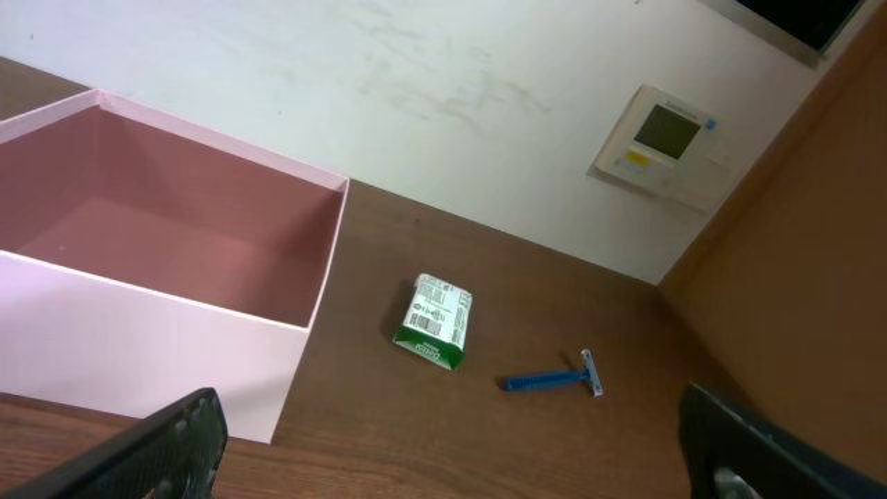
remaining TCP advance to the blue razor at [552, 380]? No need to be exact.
25 centimeters.
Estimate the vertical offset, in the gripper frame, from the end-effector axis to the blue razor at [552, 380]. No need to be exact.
Down by 21 centimeters.
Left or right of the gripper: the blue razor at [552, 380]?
Right.
